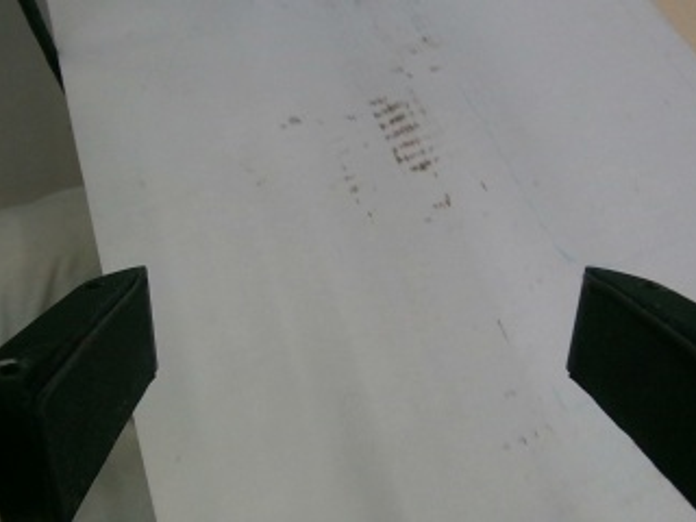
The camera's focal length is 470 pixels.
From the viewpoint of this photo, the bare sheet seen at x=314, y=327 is 12.0 inches away.
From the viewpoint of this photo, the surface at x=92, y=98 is 14.1 inches away.
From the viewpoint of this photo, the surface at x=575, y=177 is 14.3 inches away.
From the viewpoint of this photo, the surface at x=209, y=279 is 12.3 inches away.
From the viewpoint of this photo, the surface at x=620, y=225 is 13.8 inches away.
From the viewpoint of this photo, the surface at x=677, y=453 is 3.0 inches away.
